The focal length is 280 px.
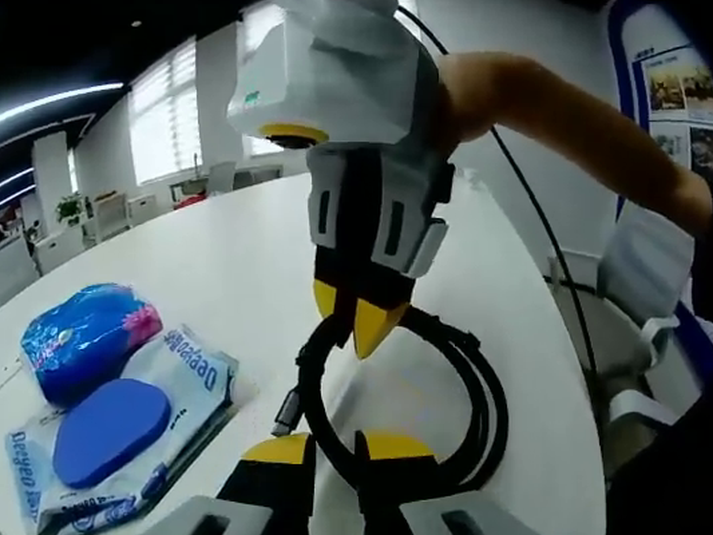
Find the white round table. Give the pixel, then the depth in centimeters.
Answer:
[228,256], 41.1 centimeters

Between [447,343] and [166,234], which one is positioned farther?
[166,234]

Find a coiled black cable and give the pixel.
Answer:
(484, 416)

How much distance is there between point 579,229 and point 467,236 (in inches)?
73.48

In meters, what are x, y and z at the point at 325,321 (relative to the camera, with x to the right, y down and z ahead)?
(-0.018, 0.031, 0.161)

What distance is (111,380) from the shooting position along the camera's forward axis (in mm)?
143

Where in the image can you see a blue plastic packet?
(88, 336)

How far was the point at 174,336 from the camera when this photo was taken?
7.66 inches

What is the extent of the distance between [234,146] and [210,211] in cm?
211.5

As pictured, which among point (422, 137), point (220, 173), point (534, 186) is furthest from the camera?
point (220, 173)

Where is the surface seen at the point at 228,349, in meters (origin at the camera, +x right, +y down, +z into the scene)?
(-0.106, 0.066, 0.210)

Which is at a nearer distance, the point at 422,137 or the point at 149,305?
the point at 422,137

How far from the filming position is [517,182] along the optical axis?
68.21 inches

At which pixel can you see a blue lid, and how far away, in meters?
(121, 428), 0.110 meters

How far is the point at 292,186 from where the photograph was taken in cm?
111.6

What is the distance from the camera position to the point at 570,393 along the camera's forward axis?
0.493 ft

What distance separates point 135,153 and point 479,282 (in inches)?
186.76

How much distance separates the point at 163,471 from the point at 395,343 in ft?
0.617

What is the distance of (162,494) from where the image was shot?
0.088 m

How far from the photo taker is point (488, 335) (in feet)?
0.730

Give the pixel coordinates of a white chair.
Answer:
(636,296)

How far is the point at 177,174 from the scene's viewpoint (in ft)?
9.435
